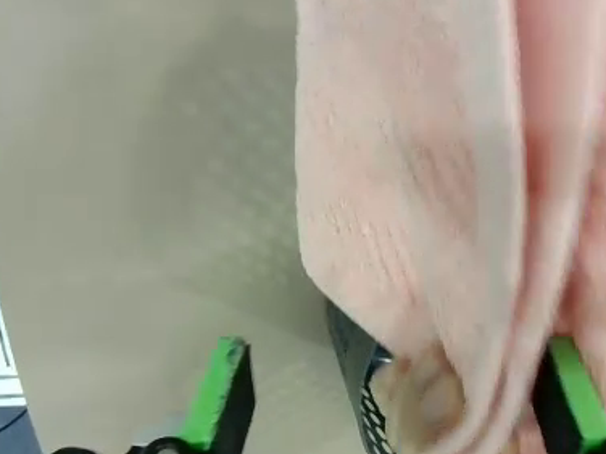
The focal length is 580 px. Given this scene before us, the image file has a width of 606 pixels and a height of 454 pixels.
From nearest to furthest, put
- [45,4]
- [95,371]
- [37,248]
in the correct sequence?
1. [45,4]
2. [37,248]
3. [95,371]

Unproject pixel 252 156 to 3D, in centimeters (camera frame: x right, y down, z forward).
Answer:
(-4.8, -6.5, 53.6)

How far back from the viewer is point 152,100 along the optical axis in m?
0.502

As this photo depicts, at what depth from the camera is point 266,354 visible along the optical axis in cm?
60.1

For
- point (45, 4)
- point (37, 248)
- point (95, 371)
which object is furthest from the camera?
point (95, 371)

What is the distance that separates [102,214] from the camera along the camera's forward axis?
0.523m

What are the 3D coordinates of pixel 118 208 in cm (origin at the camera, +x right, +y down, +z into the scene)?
(-17.3, -1.6, 52.4)

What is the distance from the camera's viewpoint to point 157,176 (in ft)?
1.717

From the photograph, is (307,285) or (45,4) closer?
(45,4)

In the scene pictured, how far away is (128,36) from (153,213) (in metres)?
0.163

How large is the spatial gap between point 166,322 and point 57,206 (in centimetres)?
15.6

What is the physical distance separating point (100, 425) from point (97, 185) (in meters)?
0.265

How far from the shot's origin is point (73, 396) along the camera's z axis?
57.0 cm

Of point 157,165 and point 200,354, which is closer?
point 157,165

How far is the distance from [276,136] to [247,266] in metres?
0.130

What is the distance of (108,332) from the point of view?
0.558m

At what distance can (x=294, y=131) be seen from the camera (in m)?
0.537

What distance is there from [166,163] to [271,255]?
0.136 metres

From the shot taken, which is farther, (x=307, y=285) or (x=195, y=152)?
(x=307, y=285)

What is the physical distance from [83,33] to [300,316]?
1.144ft

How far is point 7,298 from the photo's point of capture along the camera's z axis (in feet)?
1.722

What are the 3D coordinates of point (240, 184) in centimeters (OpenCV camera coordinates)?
(-5.8, -4.0, 54.1)

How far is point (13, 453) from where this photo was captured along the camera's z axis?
5.180 ft
